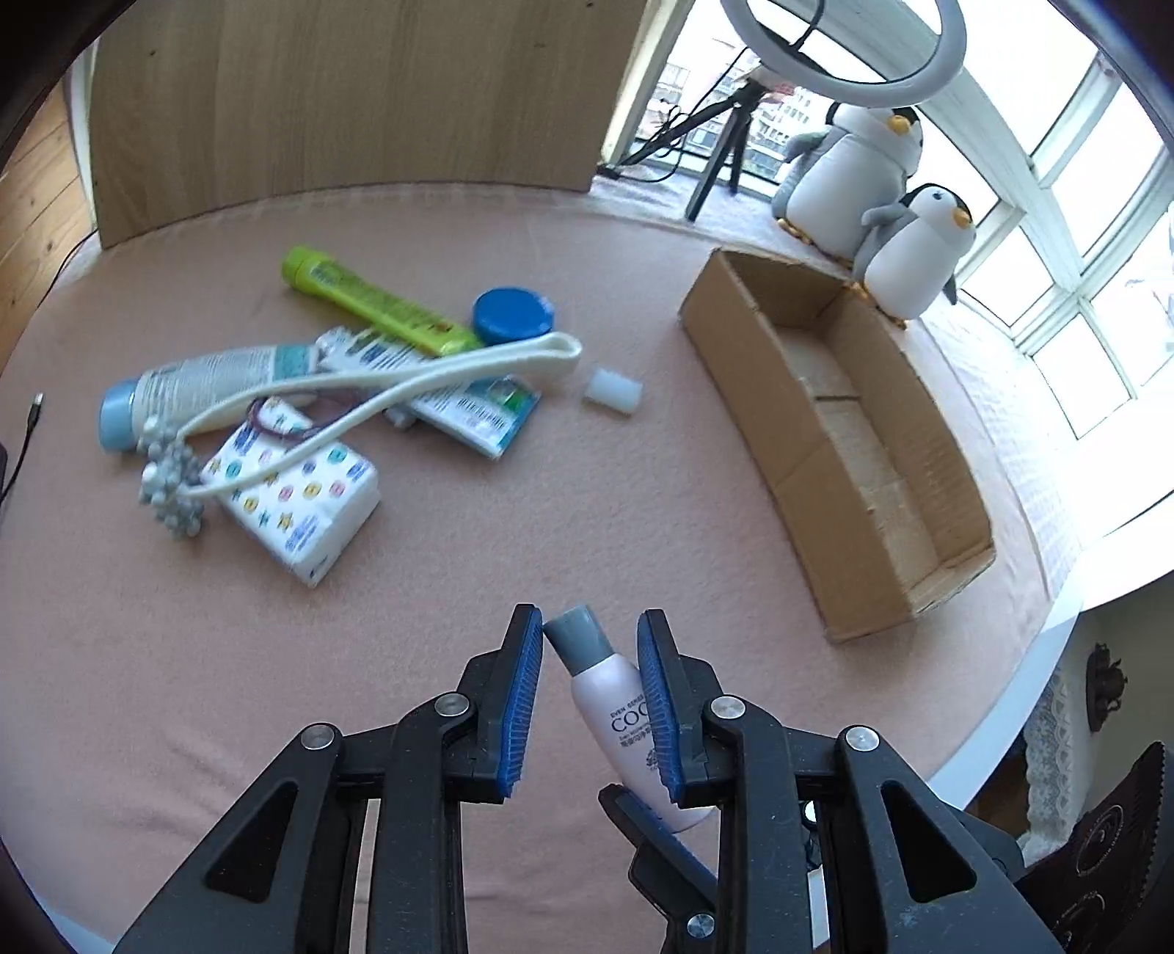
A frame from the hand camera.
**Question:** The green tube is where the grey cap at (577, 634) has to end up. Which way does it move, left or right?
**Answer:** left

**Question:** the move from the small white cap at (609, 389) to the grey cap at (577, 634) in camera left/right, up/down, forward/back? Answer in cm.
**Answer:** left by 1.4 centimeters, then down by 9.8 centimeters, then back by 12.6 centimeters

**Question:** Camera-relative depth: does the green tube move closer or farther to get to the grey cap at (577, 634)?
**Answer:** closer

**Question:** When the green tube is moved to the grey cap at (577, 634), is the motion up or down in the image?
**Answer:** down

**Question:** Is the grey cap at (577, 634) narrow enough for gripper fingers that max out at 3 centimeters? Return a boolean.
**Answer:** true

